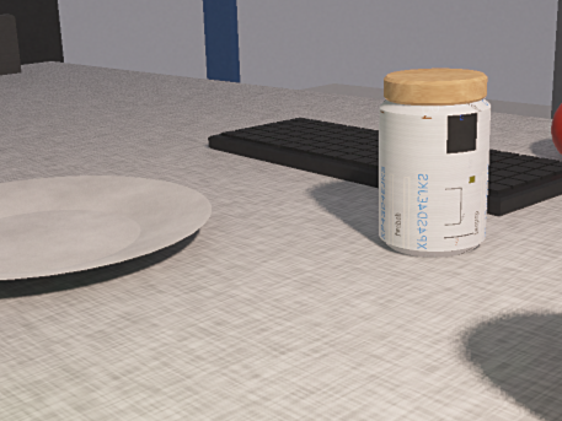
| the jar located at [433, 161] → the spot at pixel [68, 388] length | 26.1 cm |
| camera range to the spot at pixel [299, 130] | 88.3 cm |
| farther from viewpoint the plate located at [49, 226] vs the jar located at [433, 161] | the plate |
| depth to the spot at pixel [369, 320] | 46.0 cm |
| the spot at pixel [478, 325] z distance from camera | 45.0 cm |
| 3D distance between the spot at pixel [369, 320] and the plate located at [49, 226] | 28.1 cm |
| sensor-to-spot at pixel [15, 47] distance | 157.8 cm |
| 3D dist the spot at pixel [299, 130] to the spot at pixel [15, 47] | 89.2 cm |
